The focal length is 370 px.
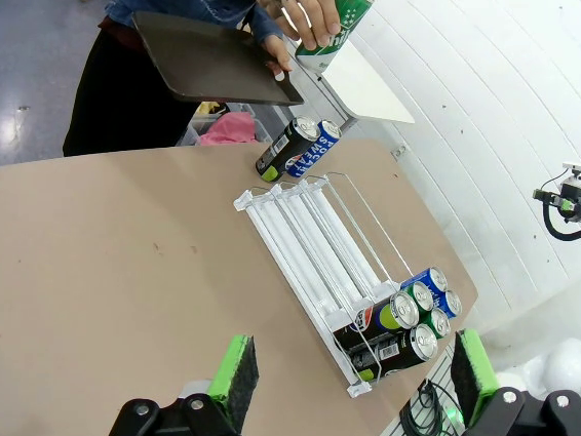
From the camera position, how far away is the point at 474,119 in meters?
1.80

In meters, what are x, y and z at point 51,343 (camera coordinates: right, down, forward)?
(-0.267, 0.138, 0.340)

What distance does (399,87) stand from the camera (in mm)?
2046

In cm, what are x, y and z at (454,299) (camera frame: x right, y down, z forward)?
(29.6, 14.6, 62.0)

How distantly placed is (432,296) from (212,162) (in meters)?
0.45

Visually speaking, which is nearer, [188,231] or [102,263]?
[102,263]

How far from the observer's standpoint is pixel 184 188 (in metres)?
0.58

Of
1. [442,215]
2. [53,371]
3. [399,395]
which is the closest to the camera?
[53,371]

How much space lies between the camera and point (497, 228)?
5.913 ft

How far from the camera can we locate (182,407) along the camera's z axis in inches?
3.71

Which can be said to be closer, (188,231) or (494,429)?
(494,429)

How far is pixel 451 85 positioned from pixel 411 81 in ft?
0.80

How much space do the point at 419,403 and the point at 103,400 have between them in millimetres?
763

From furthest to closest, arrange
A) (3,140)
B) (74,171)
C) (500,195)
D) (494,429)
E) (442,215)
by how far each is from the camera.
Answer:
(442,215), (500,195), (3,140), (74,171), (494,429)

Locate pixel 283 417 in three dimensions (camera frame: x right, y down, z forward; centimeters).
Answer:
(-1.0, 27.3, 46.2)

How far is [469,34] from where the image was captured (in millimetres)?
1720

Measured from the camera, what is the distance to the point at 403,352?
0.49 metres

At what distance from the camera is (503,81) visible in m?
1.66

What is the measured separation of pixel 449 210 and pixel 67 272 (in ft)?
6.46

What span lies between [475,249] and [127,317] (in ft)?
6.35

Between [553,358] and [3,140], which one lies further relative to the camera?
[3,140]

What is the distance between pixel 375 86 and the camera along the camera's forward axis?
1.54m

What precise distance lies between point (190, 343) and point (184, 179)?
26.6cm
